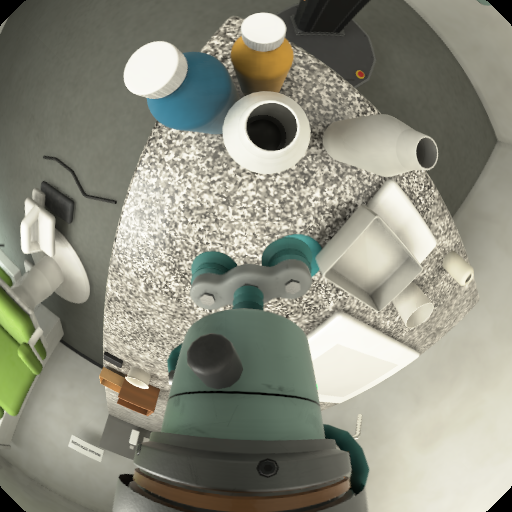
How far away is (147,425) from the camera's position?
1.59 m

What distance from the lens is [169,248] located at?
1.252ft

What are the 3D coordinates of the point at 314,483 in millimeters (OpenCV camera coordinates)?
(11, 44, 21)

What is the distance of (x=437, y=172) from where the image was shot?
106.4 cm

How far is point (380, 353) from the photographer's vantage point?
21.62 inches

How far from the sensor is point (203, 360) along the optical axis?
4.0 centimetres

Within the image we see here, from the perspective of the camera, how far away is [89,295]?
68.87 inches

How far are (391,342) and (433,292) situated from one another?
0.20 m

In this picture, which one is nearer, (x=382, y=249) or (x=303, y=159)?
(x=303, y=159)

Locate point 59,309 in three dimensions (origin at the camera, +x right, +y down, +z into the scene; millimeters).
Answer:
(-2830, 770, 1962)

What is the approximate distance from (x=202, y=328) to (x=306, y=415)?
4.2cm

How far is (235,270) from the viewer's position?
111mm

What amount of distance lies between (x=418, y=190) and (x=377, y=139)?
27.5 centimetres

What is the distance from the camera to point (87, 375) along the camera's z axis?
239.1 centimetres

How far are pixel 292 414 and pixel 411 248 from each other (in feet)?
1.45

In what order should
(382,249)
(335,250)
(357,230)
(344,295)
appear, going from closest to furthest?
(357,230)
(335,250)
(382,249)
(344,295)

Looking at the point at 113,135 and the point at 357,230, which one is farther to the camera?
the point at 113,135

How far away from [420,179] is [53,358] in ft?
15.64

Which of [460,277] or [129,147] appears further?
[129,147]

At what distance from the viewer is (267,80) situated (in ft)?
0.48

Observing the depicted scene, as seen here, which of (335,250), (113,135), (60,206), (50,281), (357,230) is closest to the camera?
(357,230)

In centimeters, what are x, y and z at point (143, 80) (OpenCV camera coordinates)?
(-6.2, -9.7, 7.3)

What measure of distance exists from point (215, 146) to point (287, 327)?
303 millimetres
